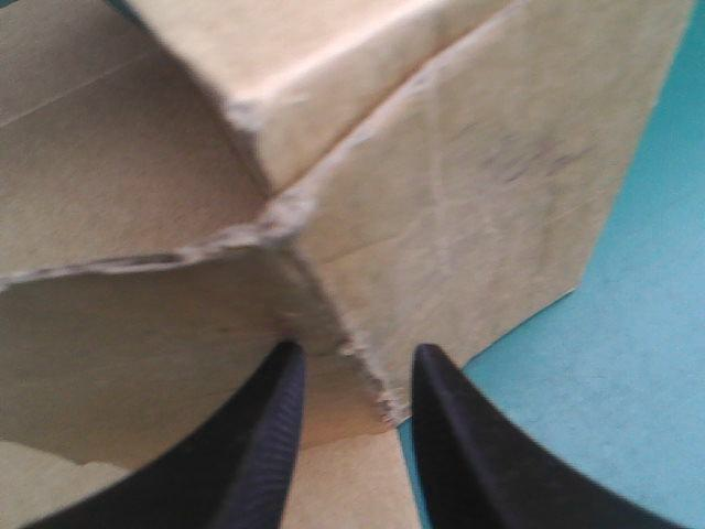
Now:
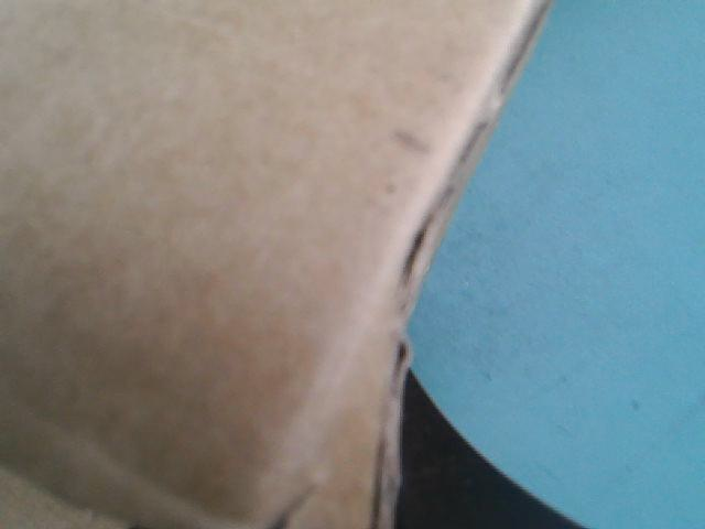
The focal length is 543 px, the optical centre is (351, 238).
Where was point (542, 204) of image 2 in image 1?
[692, 359]
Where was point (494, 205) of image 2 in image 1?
[628, 349]
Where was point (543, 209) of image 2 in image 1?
[694, 366]
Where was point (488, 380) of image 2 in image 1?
out of view
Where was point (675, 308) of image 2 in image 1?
out of view
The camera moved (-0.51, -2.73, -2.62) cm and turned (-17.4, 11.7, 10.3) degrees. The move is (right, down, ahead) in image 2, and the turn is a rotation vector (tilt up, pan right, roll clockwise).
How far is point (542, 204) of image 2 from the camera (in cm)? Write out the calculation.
In image 1: (692, 359)
Lens distortion: small
Corrected for the turn = (692, 359) rotated by (17.4, -11.7, -10.3) degrees = (552, 142)
Shift in y = 142 - 204 = -62 px
Pixels from centre = 142 - 238 = -96 px
Depth = (focal length * move down - pixels from centre * move ahead) / shift = (543 * (-2.73) - (-96) * (-2.62)) / (-62) = (-1482.39 - 251.52) / (-62) = -1733.91 / (-62) = 28.0 cm
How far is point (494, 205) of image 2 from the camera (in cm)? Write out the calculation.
In image 1: (628, 349)
Lens distortion: small
Corrected for the turn = (628, 349) rotated by (17.4, -11.7, -10.3) degrees = (499, 143)
Shift in y = 143 - 205 = -62 px
Pixels from centre = 143 - 238 = -95 px
Depth = (focal length * move down - pixels from centre * move ahead) / shift = (543 * (-2.73) - (-95) * (-2.62)) / (-62) = (-1482.39 - 248.9) / (-62) = -1731.29 / (-62) = 27.9 cm
